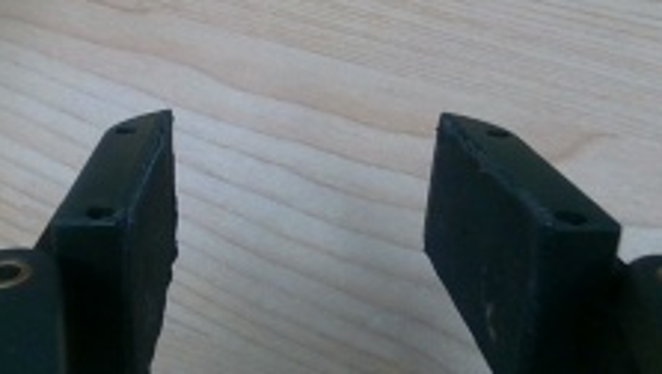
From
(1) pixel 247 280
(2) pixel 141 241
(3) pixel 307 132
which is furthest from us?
(3) pixel 307 132

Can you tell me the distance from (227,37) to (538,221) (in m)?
0.134

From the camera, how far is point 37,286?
0.066 meters

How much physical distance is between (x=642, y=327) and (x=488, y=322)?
2.2cm

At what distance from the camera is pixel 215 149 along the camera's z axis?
0.560 ft

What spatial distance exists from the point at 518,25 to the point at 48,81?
138 mm

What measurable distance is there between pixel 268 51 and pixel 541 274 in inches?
4.99

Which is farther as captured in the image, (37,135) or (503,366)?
(37,135)

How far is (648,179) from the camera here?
169 mm

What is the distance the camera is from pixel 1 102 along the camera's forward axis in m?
0.177

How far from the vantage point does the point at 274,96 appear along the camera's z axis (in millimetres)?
179

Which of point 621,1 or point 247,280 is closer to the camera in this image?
point 247,280

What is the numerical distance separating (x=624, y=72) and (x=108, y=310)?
6.26 inches

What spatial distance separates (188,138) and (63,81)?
45 mm

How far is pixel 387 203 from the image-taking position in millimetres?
164

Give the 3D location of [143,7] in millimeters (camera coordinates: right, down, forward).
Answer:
(-59, -57, 195)

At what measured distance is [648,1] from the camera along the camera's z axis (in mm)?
196

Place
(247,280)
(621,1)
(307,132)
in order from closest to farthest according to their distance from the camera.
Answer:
(247,280) → (307,132) → (621,1)

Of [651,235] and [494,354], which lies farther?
[651,235]

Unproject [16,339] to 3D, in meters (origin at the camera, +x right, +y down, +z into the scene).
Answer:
(-0.030, 0.014, 0.058)

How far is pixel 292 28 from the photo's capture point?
0.626 ft

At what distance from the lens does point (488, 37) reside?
19.0 cm

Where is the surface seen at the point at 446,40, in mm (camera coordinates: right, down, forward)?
(33, -43, 189)
